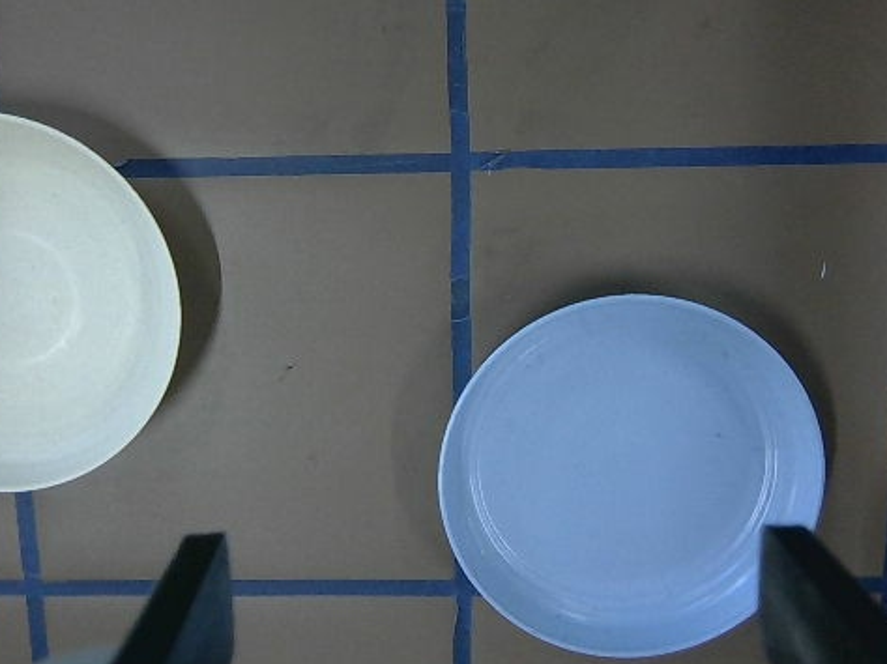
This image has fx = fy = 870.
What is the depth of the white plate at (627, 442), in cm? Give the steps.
Real span: about 20.3 cm
Edge pixels: (520, 627), (734, 320)
Apparent span = sqrt((734 - 520)^2 + (627 - 320)^2) = 374 px
Depth = focal length * real span / apparent span = 870 * 20.3 / 374 = 47.2 cm
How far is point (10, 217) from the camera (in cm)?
46.1
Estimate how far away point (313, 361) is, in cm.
47.5
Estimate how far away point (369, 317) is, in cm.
47.1
